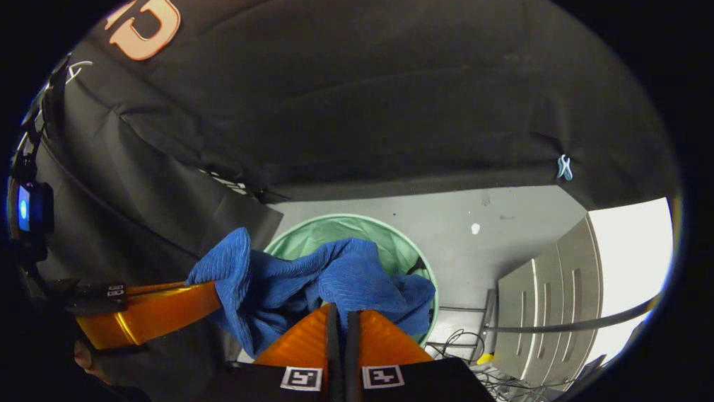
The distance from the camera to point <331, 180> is 101.5 cm.
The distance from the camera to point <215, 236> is 91.2 cm.
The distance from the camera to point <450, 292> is 70.4 cm.
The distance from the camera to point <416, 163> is 88.0 cm.
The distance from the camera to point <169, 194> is 69.6 cm.
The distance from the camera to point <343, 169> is 93.6 cm.
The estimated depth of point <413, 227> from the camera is 93.1 cm.
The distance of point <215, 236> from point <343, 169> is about 68.5 cm.
